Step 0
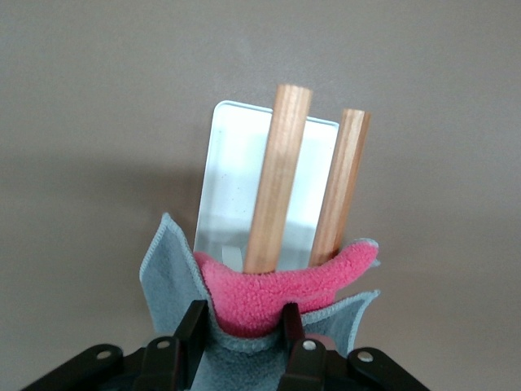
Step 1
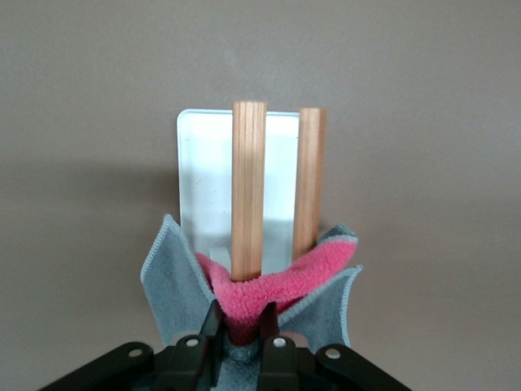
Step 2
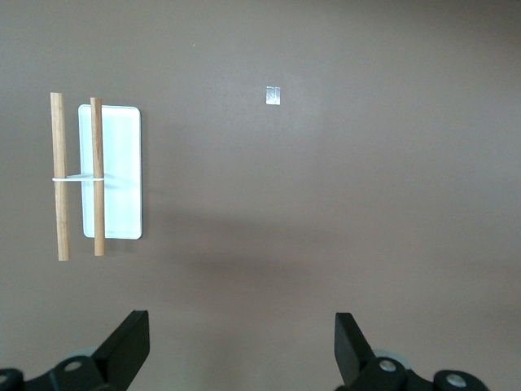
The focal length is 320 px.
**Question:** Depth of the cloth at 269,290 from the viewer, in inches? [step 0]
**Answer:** Maybe 5.5 in.

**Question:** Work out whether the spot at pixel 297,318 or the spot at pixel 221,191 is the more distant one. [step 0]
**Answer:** Farther: the spot at pixel 221,191

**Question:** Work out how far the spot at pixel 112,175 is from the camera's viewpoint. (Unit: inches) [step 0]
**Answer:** Its depth is about 9.5 in.

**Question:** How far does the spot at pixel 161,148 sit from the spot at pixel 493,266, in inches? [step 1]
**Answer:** The distance is about 14.0 in.

